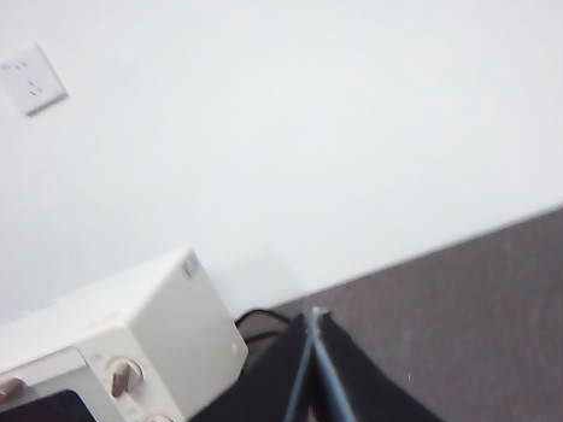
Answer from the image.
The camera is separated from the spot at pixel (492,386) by 52.3 cm.
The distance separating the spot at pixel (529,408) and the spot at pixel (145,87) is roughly 67.5 cm.
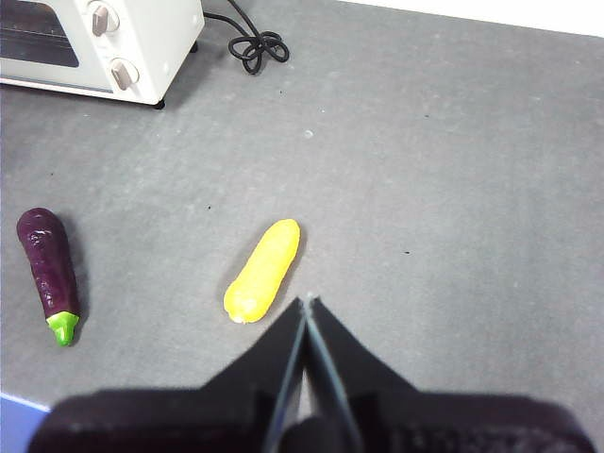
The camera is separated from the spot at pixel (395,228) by 51.9 cm.
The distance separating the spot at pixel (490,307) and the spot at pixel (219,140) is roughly 40.5 cm.
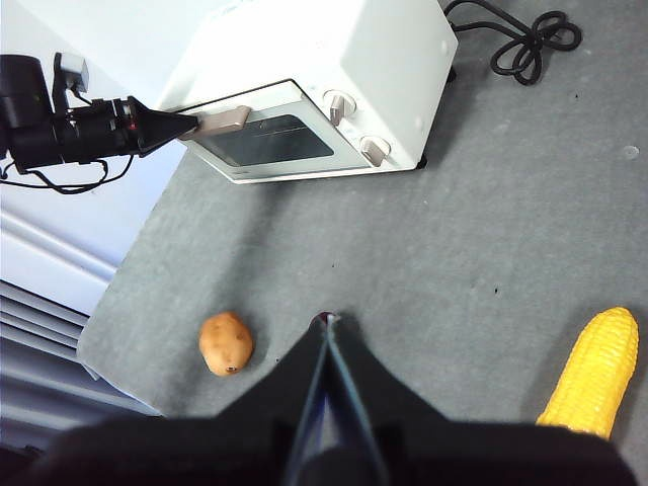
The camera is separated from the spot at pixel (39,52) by 130.5 cm.
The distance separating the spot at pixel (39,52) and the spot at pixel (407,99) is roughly 127.2 cm.
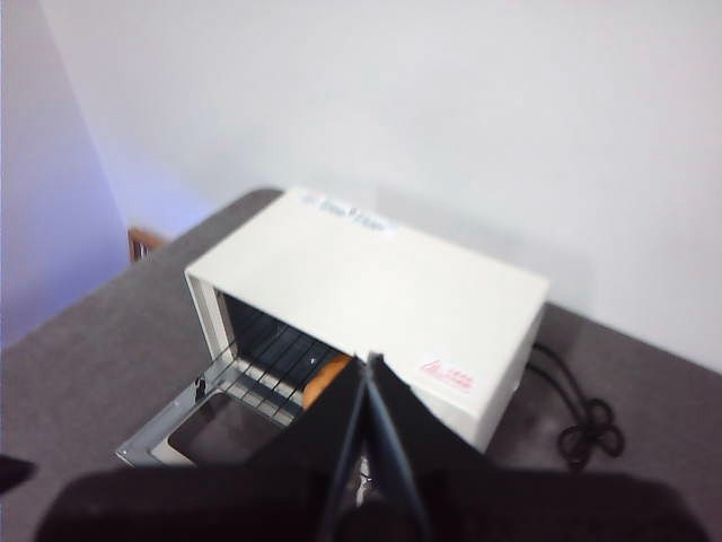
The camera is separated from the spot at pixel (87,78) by 117.7 cm.
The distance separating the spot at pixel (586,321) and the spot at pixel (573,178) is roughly 24.0 cm.
